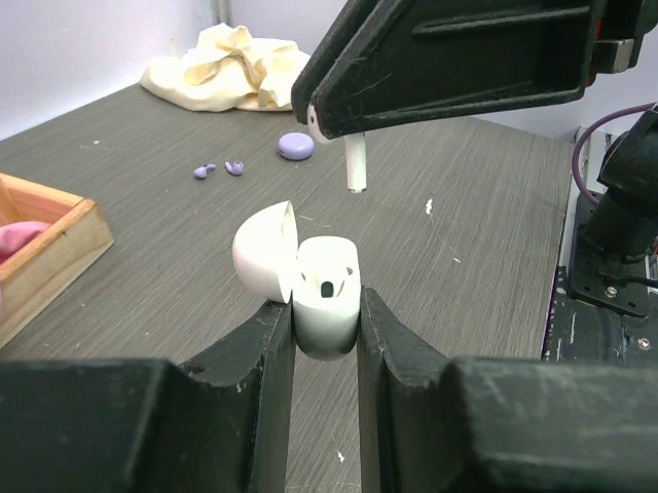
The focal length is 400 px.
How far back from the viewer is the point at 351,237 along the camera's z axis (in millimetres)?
438

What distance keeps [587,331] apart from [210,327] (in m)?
0.34

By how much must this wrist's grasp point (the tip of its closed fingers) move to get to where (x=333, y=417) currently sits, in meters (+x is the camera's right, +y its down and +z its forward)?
(0.005, 0.108, 0.147)

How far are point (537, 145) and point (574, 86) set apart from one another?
567mm

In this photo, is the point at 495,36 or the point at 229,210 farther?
the point at 229,210

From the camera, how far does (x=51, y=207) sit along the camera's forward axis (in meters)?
0.38

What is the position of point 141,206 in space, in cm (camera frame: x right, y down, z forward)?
(-21.4, -4.7, 45.7)

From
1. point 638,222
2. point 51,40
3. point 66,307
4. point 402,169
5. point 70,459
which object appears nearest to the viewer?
point 70,459

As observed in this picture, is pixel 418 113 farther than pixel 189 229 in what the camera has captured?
No

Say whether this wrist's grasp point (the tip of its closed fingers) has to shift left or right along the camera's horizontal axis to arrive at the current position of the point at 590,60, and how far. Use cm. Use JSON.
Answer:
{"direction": "right", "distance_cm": 7.7}

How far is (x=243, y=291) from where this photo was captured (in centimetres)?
37.7

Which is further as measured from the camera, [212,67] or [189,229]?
[212,67]

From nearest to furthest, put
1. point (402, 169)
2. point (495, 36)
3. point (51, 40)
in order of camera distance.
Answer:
point (495, 36)
point (402, 169)
point (51, 40)

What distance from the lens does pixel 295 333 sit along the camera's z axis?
0.399 ft

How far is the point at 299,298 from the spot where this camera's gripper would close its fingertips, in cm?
3.7

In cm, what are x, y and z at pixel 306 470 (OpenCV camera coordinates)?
(-1.5, 15.0, 26.9)

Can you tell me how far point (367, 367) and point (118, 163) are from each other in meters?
0.53

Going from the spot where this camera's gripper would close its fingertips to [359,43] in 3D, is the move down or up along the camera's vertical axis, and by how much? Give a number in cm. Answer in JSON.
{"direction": "up", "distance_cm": 7.2}

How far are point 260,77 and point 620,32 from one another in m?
0.56

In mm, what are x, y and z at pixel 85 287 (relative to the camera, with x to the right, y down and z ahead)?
(-226, 36, 370)

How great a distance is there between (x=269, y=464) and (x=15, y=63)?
69.7 centimetres

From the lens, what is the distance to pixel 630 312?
37.4 cm

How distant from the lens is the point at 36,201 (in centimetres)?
38.4

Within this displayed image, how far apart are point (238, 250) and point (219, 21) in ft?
2.93

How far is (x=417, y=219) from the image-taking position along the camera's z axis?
0.47 meters

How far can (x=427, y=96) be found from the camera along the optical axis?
0.380 ft

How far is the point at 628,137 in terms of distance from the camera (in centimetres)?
36.0
